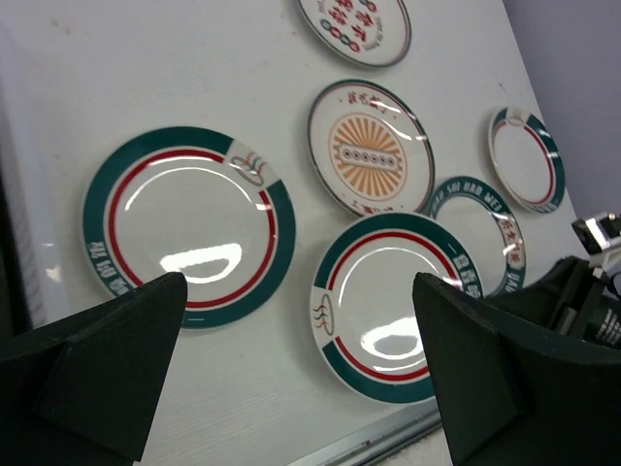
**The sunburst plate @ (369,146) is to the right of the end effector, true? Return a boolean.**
true

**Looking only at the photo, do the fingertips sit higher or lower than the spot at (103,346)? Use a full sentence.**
The fingertips are higher in the photo.

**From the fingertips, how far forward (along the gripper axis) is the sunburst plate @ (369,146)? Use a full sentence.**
Along the gripper's pointing direction, the sunburst plate @ (369,146) lies ahead of the fingertips by 324 mm.

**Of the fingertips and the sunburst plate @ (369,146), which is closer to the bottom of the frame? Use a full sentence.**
The fingertips are closer to the bottom edge than the sunburst plate @ (369,146).

